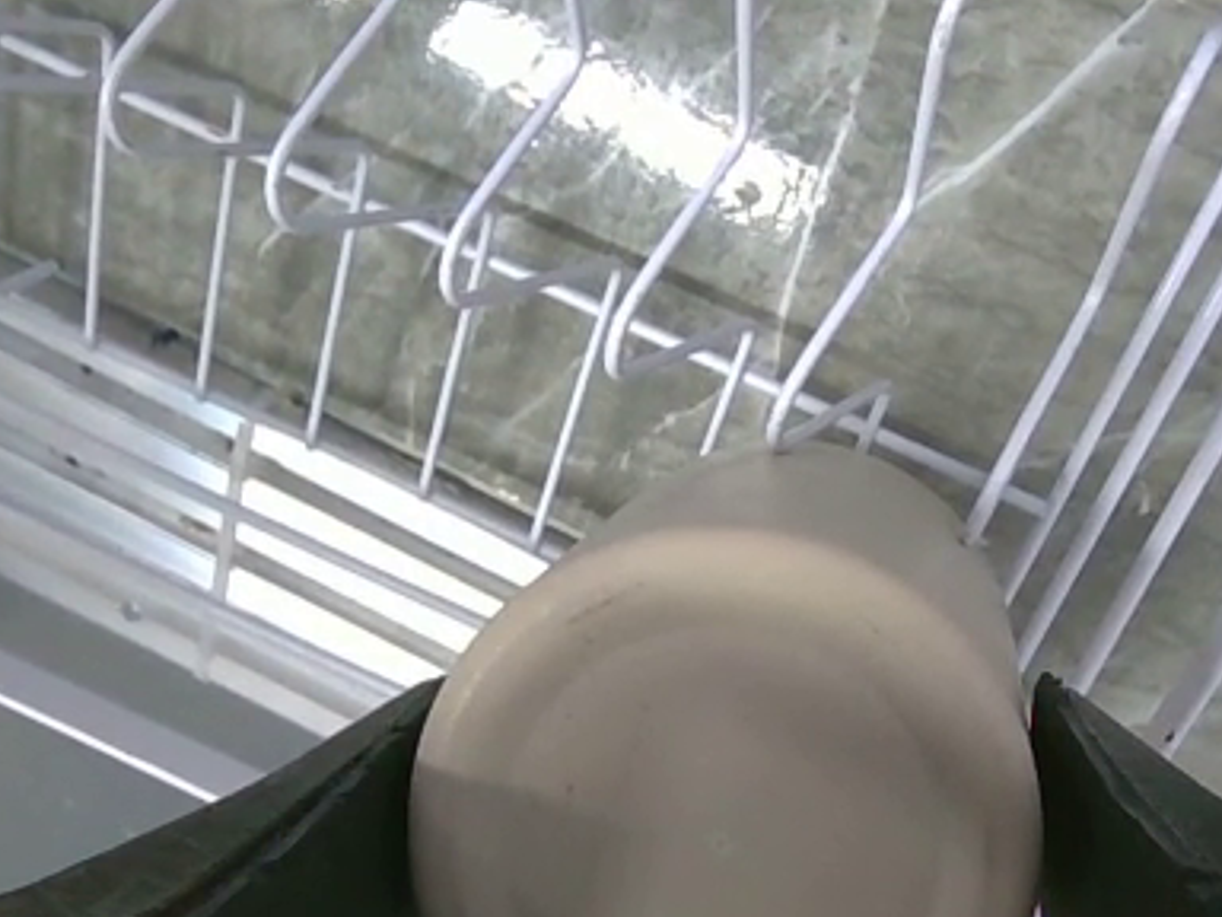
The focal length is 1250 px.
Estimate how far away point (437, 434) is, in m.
0.307
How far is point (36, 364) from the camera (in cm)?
32.8
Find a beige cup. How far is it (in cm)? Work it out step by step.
Pixel: (723, 800)
Edges: (415, 853), (1028, 760)
Apparent span = √((1028 − 415)² + (853 − 760)²) = 620 px
Physical span ≈ 6.0 cm
Distance from the camera = focal length × physical span / apparent span = 1250 × 6.0 / 620 = 12.1 cm
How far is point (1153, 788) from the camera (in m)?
0.107
